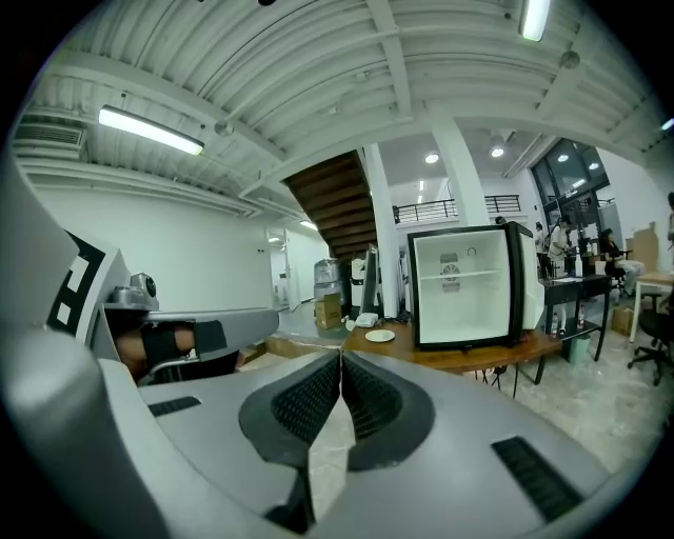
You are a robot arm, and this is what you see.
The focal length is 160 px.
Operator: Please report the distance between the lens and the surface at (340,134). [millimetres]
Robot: 3070 millimetres.
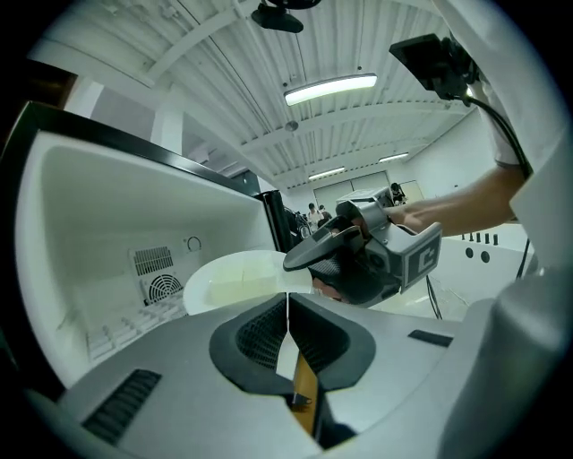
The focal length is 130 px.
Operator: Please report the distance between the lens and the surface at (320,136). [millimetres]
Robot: 5194 millimetres.
